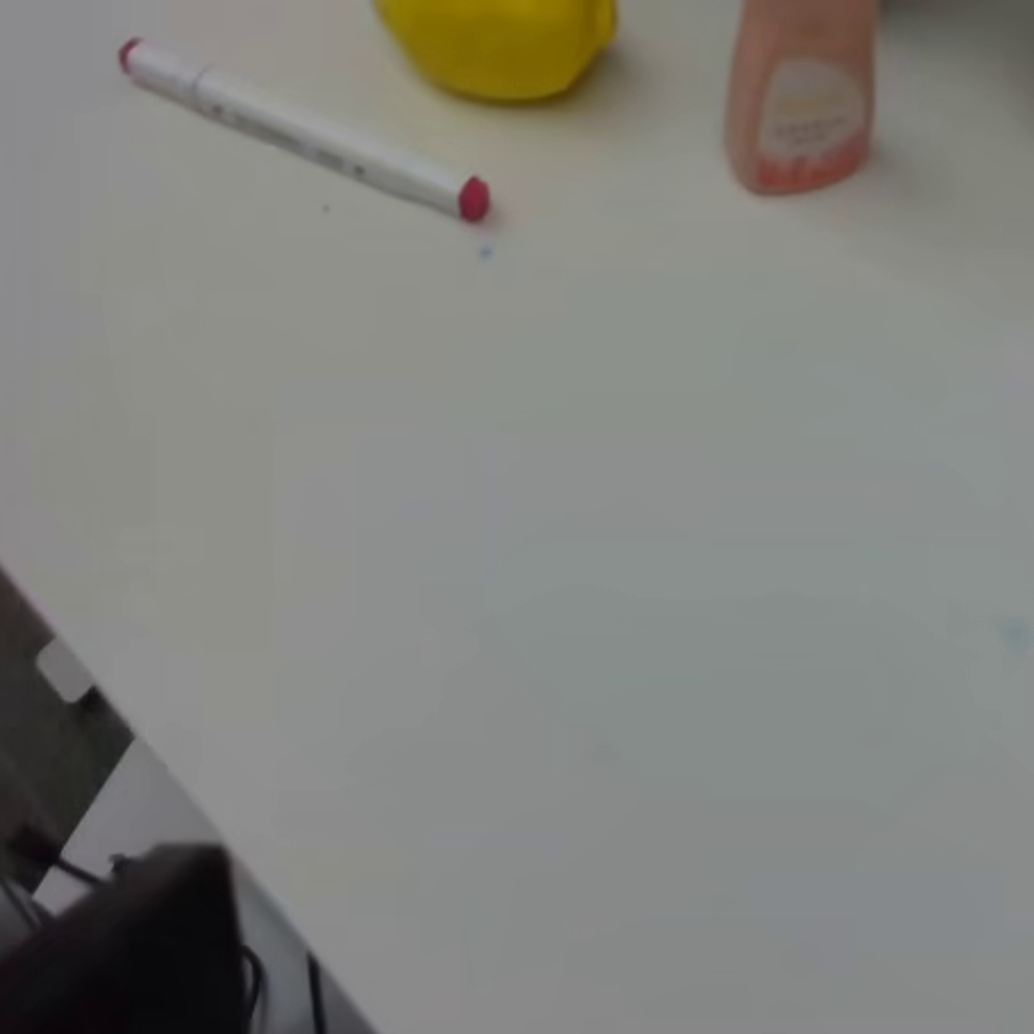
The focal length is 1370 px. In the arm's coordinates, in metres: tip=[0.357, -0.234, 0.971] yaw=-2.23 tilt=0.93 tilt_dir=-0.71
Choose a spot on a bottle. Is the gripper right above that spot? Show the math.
Bottle: pixel (798, 103)
Going straight down, the gripper lands: below the picture
Error right in the picture ≈ 0.042 m
Error up in the picture ≈ 0.345 m
Picture right, in the arm's axes = (cos(yaw), sin(yaw)) = (cos(-2.23), sin(-2.23)) = (-0.612, -0.790)
Picture up, in the arm's axes = (-sin(yaw), cos(yaw)) = (0.790, -0.612)
Move = error right · picture right + error up · picture up = 0.042 · (-0.612, -0.790) + 0.345 · (0.790, -0.612) = (0.247, -0.244) m
Goal = tip + move = (0.357, -0.234) + (0.247, -0.244) = (0.604, -0.478) m
Distance to move = √(0.247² + (-0.244)²) = 0.347 m
Lined up (within 0.02 m)? 0.347 ≥ 0.02, so no
